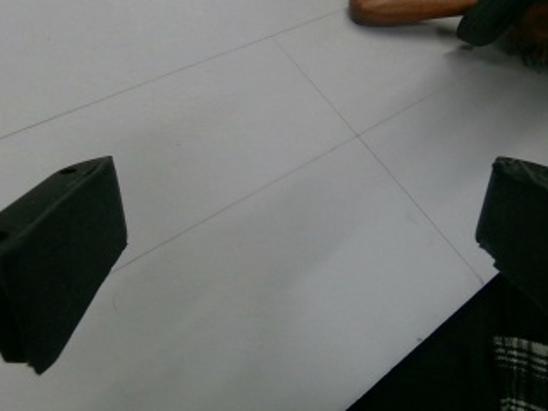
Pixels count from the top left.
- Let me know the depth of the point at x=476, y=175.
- 224 mm.
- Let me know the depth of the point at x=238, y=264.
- 180 mm.
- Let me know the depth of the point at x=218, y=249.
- 182 mm.
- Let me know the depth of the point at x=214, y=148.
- 206 mm.
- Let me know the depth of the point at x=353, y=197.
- 205 mm.
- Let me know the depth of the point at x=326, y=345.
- 170 mm.
